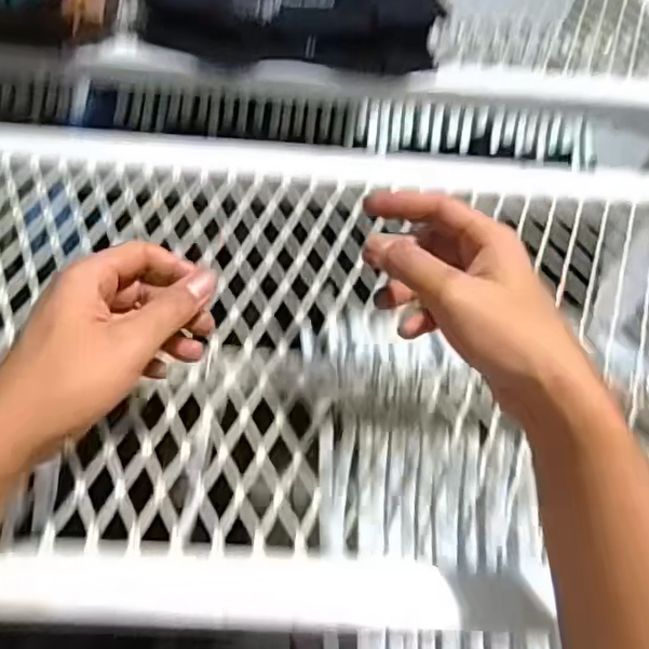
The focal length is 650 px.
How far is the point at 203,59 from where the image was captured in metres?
0.66

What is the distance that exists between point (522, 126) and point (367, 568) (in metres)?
0.71

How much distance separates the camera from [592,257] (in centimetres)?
57.7

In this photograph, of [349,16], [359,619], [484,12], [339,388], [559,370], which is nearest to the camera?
[559,370]

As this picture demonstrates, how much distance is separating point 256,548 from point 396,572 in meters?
0.09

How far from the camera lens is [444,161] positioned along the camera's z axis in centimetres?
93.2

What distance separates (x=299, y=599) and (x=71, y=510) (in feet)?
0.49

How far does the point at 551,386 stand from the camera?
0.32m

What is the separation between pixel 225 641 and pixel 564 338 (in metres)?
1.14

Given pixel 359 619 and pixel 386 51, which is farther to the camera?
pixel 386 51

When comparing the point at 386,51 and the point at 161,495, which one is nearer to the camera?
the point at 161,495

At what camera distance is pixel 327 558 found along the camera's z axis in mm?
415

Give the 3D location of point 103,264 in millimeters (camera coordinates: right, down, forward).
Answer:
(-118, -32, 337)

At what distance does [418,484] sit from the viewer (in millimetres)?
431

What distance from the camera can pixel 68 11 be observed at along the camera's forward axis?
0.59 metres

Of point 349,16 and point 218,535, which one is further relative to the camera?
point 349,16

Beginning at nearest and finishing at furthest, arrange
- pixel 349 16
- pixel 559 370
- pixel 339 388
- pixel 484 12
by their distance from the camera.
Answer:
pixel 559 370
pixel 339 388
pixel 349 16
pixel 484 12

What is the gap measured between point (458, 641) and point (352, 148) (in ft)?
2.00

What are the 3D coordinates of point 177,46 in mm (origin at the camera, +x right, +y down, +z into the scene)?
(-158, -299, 669)

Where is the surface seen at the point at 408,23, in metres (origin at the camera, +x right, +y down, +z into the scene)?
(0.083, -0.300, 0.630)

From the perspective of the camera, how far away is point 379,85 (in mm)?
667

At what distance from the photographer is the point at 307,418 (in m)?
0.46

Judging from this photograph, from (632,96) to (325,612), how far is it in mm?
639
